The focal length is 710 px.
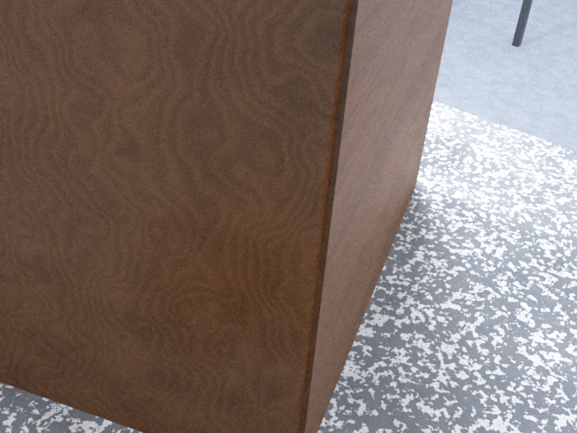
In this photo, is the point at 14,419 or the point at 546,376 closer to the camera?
the point at 14,419

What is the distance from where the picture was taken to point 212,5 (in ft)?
0.884

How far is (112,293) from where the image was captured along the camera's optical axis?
0.376 metres

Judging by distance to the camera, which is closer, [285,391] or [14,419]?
[285,391]

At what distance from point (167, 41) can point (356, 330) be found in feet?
0.949

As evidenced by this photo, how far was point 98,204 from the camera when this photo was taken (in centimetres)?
34.5

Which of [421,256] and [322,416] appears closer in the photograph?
[322,416]

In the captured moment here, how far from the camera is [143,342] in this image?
38.9 cm

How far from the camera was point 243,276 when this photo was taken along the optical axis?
338 millimetres

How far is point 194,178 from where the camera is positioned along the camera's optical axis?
317mm

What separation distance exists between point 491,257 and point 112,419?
1.111ft

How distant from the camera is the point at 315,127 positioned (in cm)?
28.2

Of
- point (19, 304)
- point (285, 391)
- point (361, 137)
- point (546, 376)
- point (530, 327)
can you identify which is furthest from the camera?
point (530, 327)

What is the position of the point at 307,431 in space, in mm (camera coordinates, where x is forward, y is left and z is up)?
(401, -11, -121)

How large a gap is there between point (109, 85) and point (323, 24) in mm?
102

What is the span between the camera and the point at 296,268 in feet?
1.062

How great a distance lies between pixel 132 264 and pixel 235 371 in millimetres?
78

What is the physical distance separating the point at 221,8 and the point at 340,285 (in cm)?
17.2

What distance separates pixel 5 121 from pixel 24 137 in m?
0.012

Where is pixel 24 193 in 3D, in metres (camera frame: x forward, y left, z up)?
(0.359, 0.133, 0.011)

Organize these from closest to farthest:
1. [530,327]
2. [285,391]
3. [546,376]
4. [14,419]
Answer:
[285,391], [14,419], [546,376], [530,327]

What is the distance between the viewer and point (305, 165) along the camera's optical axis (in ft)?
0.962

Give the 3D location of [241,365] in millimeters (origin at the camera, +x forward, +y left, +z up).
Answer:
(372, 24, -78)
